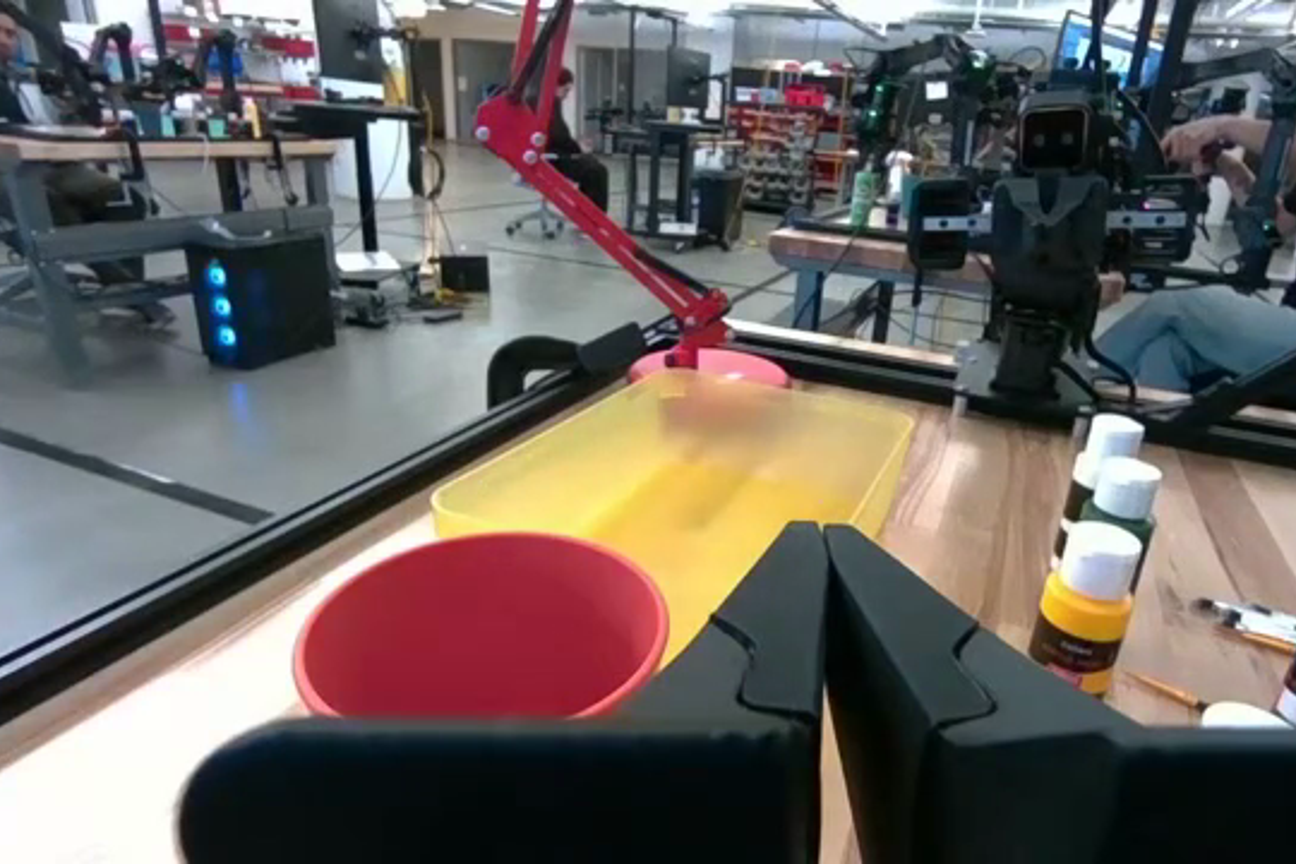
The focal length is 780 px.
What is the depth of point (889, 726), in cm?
7.1
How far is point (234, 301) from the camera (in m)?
2.913
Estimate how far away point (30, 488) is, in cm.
207.6
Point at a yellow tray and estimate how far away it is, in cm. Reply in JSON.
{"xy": [675, 476], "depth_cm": 54.3}
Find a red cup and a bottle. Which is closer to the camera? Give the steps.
Red cup: at (498, 625), depth ≈ 23.3 cm
Bottle: at (1086, 601), depth ≈ 30.6 cm
Comparison: 23.3 < 30.6
Answer: red cup
